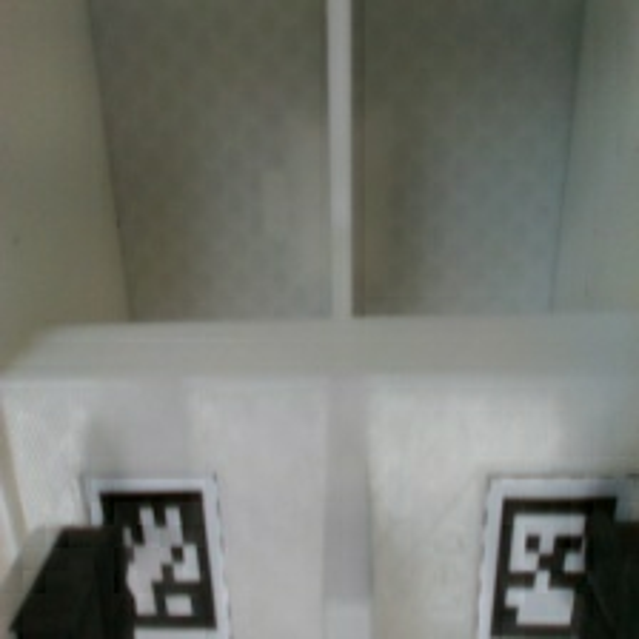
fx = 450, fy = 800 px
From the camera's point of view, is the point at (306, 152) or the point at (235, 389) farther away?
the point at (306, 152)
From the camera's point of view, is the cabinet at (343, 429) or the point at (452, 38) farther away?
the point at (452, 38)
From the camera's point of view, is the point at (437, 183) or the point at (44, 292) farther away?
the point at (437, 183)
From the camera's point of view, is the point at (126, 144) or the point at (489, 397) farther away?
the point at (126, 144)
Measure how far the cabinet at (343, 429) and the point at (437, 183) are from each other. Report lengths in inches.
2.4 inches
